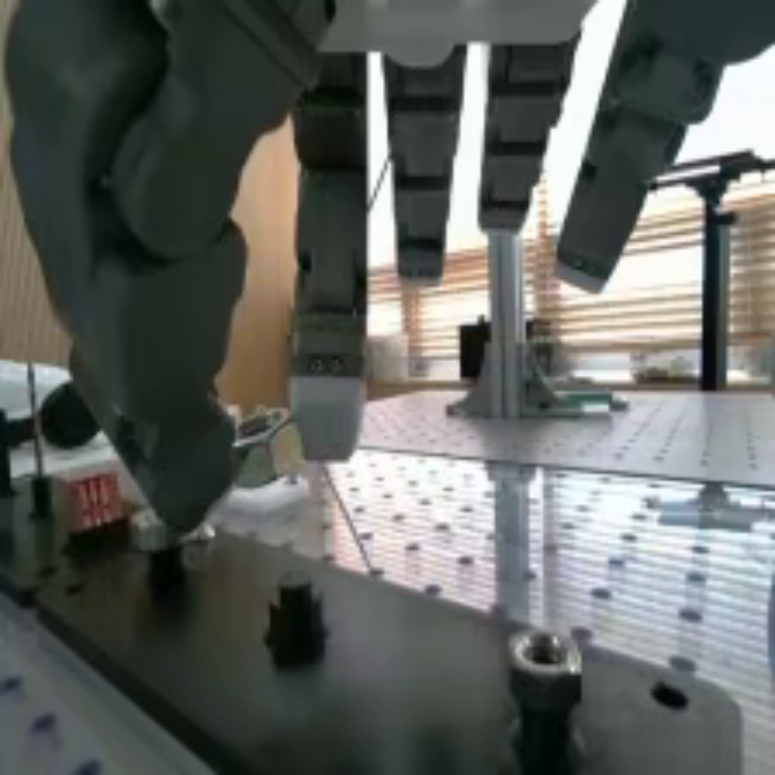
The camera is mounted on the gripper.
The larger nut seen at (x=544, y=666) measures 1.1 cm across.
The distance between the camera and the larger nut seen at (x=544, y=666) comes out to 9.2 cm.
